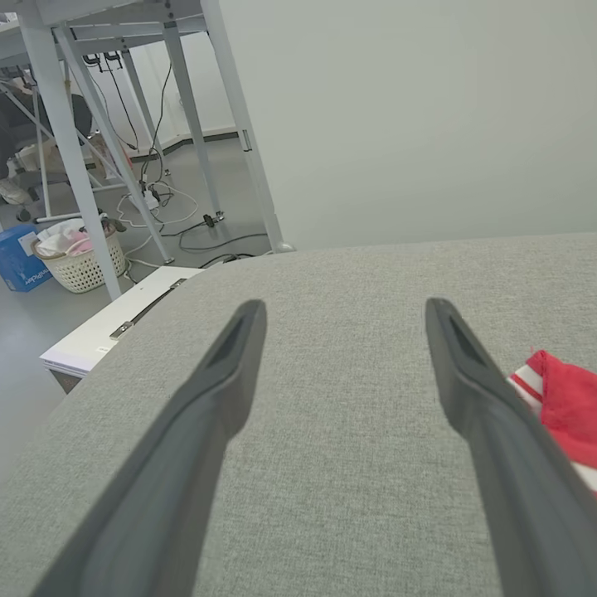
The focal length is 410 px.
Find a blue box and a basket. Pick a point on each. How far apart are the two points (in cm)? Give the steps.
Blue box: pixel (21, 268), depth ~ 139.2 cm
Basket: pixel (73, 268), depth ~ 126.4 cm
Gap in the image plane ~ 27.3 cm
Depth gap = 139.2 - 126.4 = 12.8 cm
Total distance = sqrt(gap in the image plane**2 + depth gap**2) = sqrt(27.3**2 + 12.8**2) = 30.2 cm
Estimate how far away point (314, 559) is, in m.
0.193
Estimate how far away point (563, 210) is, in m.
0.588
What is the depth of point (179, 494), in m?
0.062
